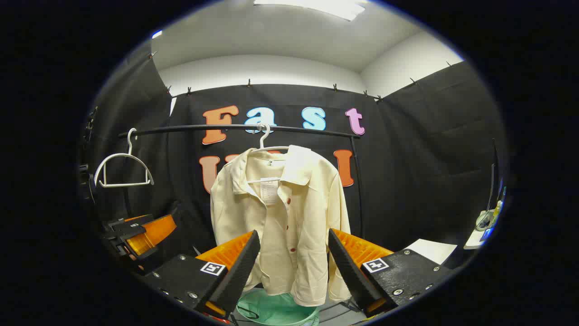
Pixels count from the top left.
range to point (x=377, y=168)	46 inches.
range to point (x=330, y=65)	79 inches.
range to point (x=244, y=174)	16 inches.
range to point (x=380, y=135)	48 inches.
